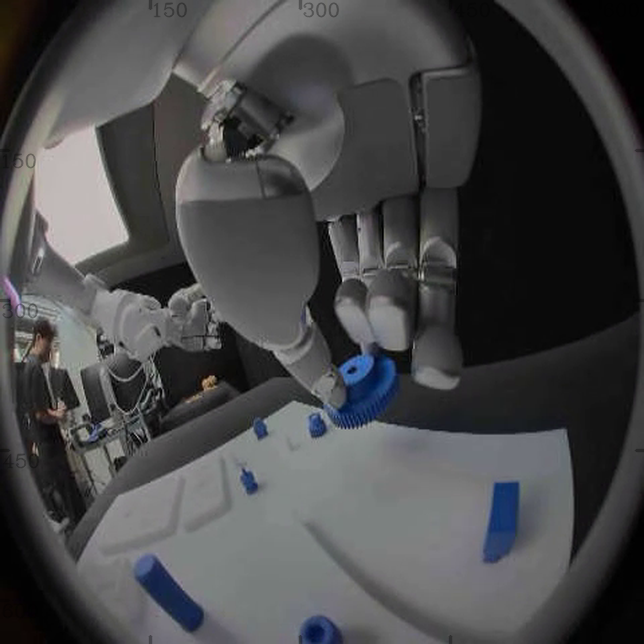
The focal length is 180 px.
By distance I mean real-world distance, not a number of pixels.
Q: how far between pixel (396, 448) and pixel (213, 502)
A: About 0.175 m apart.
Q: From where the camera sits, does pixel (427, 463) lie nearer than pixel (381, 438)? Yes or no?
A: yes
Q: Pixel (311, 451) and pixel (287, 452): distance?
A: Around 0.033 m.
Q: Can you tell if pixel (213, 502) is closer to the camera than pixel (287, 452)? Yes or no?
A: yes
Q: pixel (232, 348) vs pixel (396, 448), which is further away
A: Pixel (232, 348), by depth.
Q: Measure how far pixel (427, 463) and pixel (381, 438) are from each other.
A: 0.054 m or so.
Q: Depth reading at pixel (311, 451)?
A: Maybe 0.176 m.
